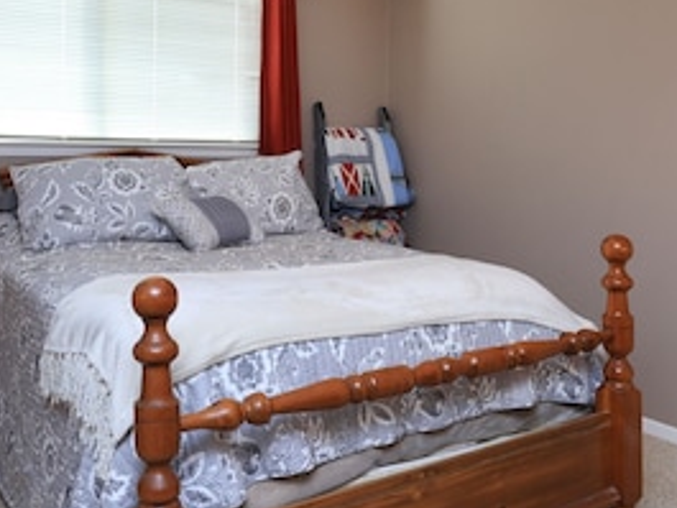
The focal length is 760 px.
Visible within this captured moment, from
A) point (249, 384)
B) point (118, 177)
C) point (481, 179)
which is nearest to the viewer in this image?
point (249, 384)

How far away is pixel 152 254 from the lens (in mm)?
2816

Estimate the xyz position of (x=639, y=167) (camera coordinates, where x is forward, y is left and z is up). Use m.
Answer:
(3.39, -1.29, 0.39)

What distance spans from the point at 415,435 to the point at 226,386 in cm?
54

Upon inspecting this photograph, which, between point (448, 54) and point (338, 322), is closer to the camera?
point (338, 322)

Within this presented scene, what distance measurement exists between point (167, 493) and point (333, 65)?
3.30 metres

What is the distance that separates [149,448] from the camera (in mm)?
1485

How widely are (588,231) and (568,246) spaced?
137mm

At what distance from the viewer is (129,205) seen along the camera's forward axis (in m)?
3.08

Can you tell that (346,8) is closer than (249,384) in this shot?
No

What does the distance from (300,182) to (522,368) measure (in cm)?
168

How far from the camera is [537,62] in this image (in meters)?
3.75

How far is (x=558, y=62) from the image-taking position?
3.66 metres

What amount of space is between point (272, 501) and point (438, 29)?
3216mm

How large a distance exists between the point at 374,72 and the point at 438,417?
2982 mm

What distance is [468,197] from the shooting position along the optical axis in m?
4.20

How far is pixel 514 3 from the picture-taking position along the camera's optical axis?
3.83 m

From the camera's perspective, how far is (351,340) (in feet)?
6.16

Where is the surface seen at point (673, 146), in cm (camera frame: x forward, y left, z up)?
(326, -138, 46)

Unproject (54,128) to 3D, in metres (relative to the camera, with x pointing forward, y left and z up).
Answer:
(3.51, 1.36, 0.60)

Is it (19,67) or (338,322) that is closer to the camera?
(338,322)

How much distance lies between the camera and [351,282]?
2.20 meters

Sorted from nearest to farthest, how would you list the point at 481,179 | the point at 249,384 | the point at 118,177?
the point at 249,384, the point at 118,177, the point at 481,179
